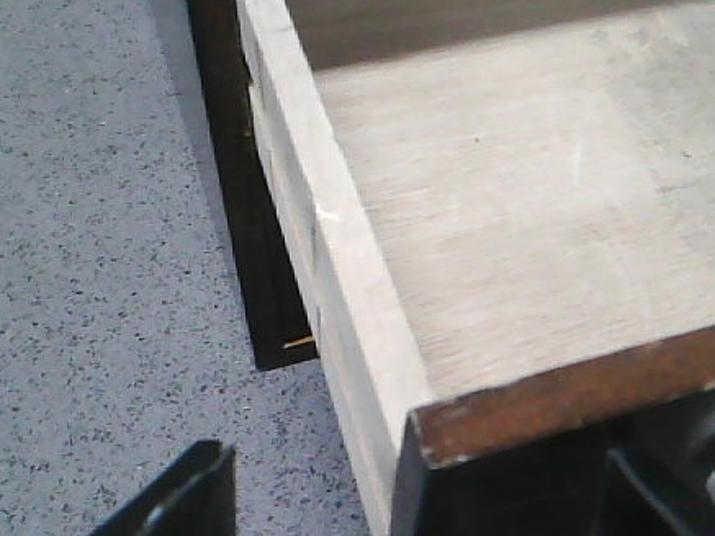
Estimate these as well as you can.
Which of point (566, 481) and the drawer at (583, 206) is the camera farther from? The drawer at (583, 206)
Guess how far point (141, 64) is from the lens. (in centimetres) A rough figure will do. 48 cm
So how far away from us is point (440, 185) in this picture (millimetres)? 236 mm
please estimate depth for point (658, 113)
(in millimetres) 258 mm
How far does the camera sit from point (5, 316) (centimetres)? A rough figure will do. 36 cm
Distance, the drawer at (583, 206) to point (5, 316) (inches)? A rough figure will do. 10 in
